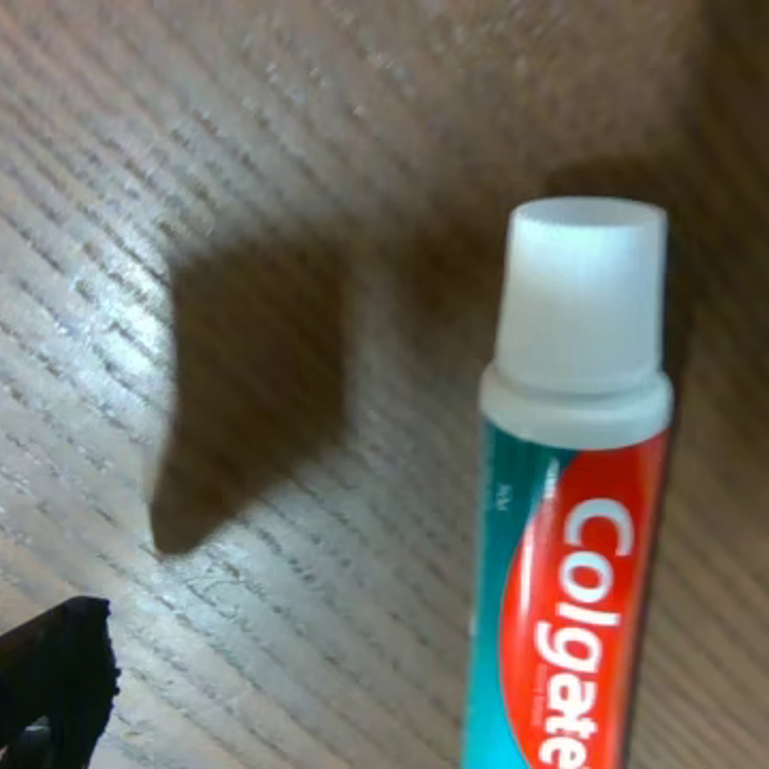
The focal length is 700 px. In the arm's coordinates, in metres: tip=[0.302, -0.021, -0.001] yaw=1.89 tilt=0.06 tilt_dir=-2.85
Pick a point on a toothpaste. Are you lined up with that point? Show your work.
Toothpaste: at (575, 532)
Going straight down, the gripper lands at: (426, 573)
Error right in the image ≈ 0.018 m
Error up in the image ≈ 0.022 m
Image right, in the arm's axes = (cos(yaw), sin(yaw)) = (cos(1.89), sin(1.89)) = (-0.314, 0.949)
Image up, in the arm's axes = (-sin(yaw), cos(yaw)) = (-0.949, -0.314)
Move = error right × image right + error up × image up = 0.018 × (-0.314, 0.949) + 0.022 × (-0.949, -0.314) = (-0.027, 0.010) m
Target = tip + move = (0.302, -0.021) + (-0.027, 0.010) = (0.275, -0.011) m
Distance to move = √((-0.027)² + 0.010²) = 0.029 m
Lined up (within 0.02 m)? 0.029 ≥ 0.02, so no
